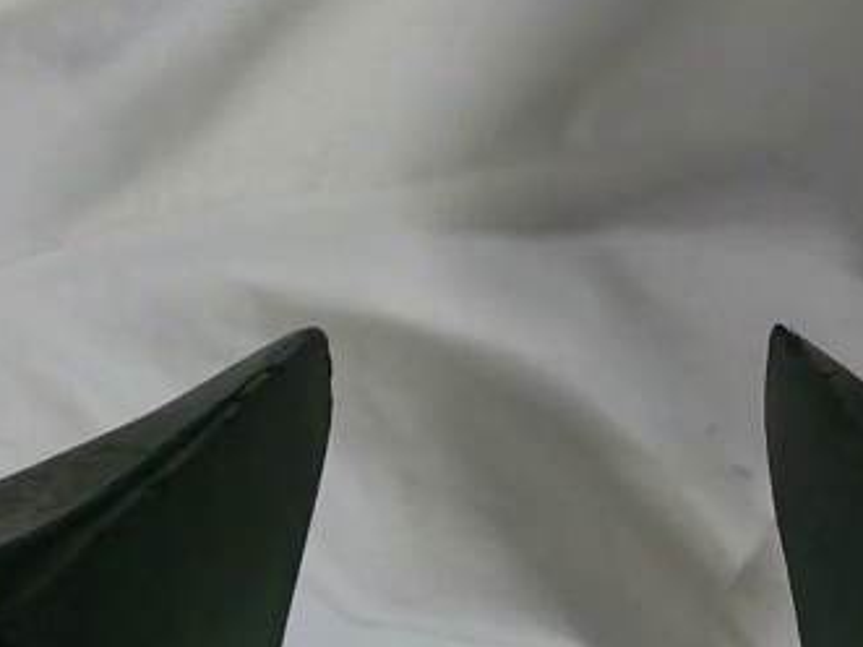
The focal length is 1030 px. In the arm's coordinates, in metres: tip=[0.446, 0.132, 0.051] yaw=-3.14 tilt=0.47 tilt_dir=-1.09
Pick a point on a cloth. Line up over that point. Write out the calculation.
Cloth: pixel (554, 1)
Where the gripper would land: (591, 259)
Offset right in the picture ≈ -0.006 m
Offset up in the picture ≈ 0.044 m
Picture right, in the arm's axes = (cos(yaw), sin(yaw)) = (cos(-3.14), sin(-3.14)) = (-1.000, -0.002)
Picture up, in the arm's axes = (-sin(yaw), cos(yaw)) = (0.002, -1.000)
Move = offset right · picture right + offset up · picture up = -0.006 · (-1.000, -0.002) + 0.044 · (0.002, -1.000) = (0.006, -0.044) m
New position = tip + move = (0.446, 0.132) + (0.006, -0.044) = (0.452, 0.088) m
Length of the move = √(0.006² + (-0.044)²) = 0.044 m
Lined up to begin with (within 0.02 m)? 0.044 ≥ 0.02, so no
